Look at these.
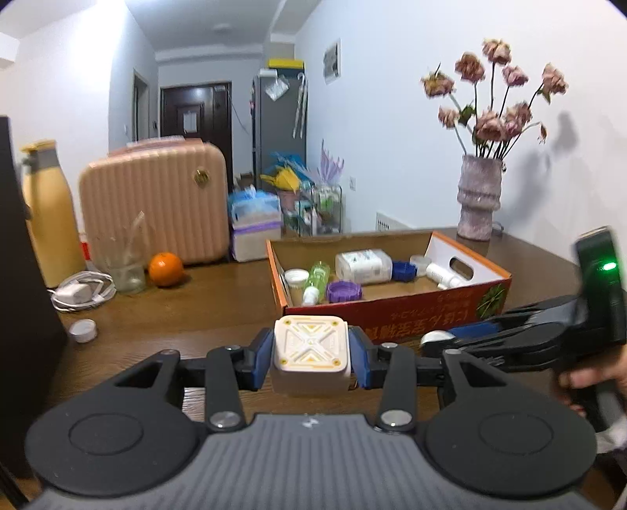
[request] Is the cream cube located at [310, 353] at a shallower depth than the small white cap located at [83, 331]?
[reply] yes
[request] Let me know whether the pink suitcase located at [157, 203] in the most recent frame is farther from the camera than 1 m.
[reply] no
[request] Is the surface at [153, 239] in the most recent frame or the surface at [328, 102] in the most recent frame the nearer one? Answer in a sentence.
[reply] I'd say the surface at [153, 239] in the most recent frame.
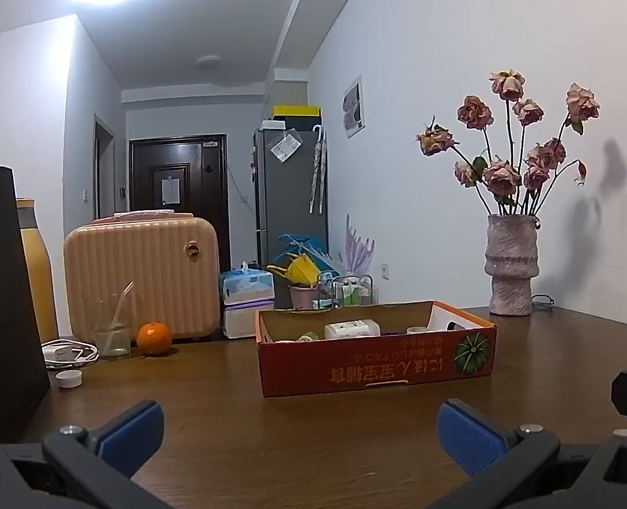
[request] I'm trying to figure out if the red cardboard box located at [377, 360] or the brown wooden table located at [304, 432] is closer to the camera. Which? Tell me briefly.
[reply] Should be the brown wooden table.
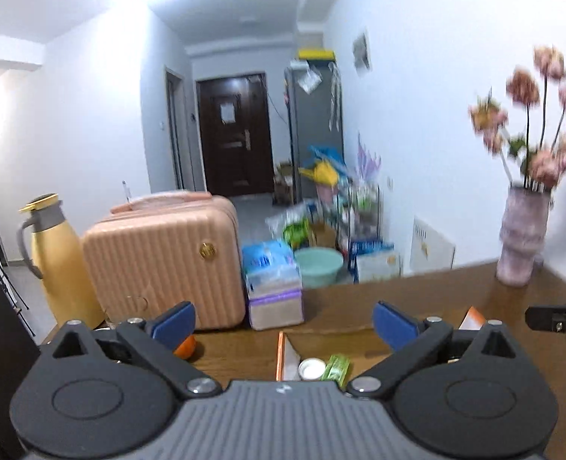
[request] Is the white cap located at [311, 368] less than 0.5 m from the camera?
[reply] yes
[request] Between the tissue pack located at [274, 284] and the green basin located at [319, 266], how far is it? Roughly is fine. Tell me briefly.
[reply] About 1.61 m.
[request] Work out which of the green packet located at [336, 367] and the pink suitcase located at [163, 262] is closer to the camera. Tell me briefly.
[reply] The green packet is nearer the lens.
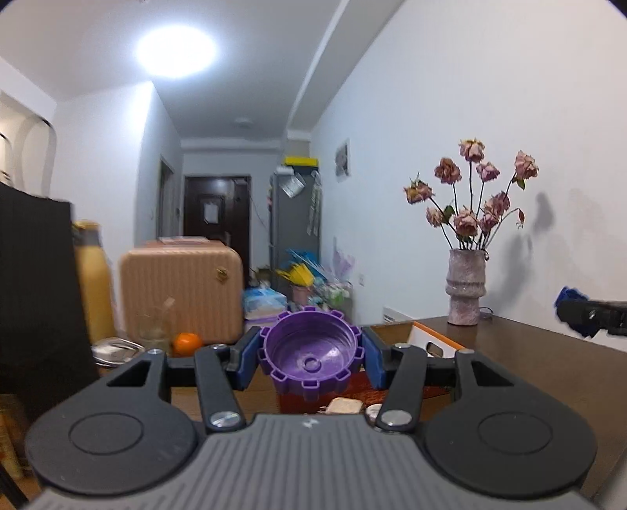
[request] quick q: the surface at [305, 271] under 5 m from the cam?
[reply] yes
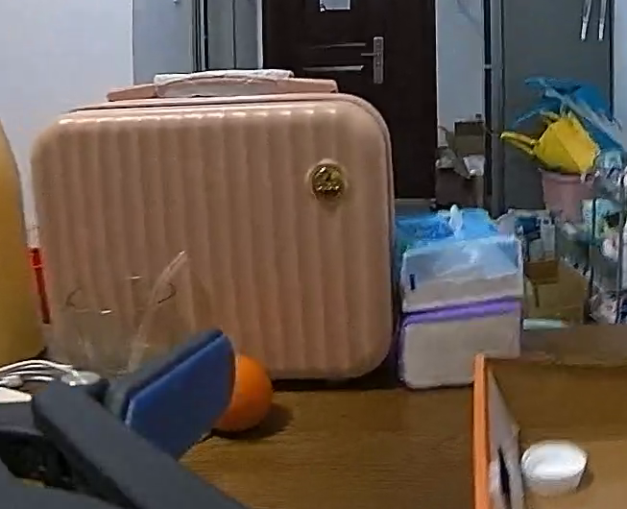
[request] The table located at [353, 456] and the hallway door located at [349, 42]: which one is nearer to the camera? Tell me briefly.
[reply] The table is in front.
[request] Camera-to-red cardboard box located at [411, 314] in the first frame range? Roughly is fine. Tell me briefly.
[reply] Depth: 0.33 m.
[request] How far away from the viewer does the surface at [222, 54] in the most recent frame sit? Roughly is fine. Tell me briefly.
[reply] Approximately 4.13 m.
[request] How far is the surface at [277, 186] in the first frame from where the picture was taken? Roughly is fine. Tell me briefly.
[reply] Close to 2.80 m.
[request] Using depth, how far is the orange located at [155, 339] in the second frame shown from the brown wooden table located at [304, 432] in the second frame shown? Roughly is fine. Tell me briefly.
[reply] Roughly 0.39 m.
